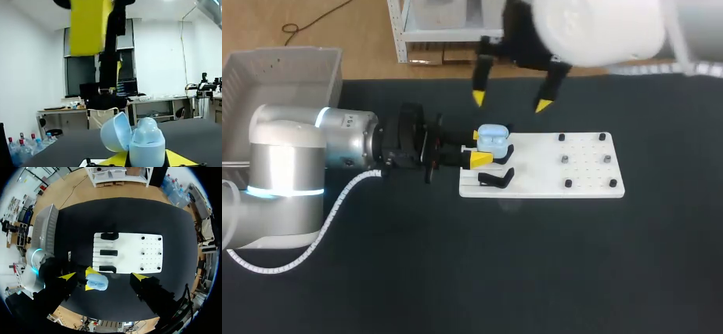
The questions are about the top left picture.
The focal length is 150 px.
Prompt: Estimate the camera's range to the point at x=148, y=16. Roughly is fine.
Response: 2.8 metres.

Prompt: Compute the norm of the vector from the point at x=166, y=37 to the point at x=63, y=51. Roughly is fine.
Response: 2.3 metres.

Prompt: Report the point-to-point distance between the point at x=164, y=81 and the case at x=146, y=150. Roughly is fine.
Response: 2.9 metres.

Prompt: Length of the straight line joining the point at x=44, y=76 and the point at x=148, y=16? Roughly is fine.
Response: 2.4 metres.

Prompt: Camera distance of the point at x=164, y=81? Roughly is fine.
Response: 2.8 metres.

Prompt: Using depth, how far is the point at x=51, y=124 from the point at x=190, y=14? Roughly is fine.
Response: 3.7 metres.

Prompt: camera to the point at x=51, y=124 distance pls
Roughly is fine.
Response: 2.9 metres.

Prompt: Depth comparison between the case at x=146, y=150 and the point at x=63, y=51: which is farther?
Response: The point at x=63, y=51.

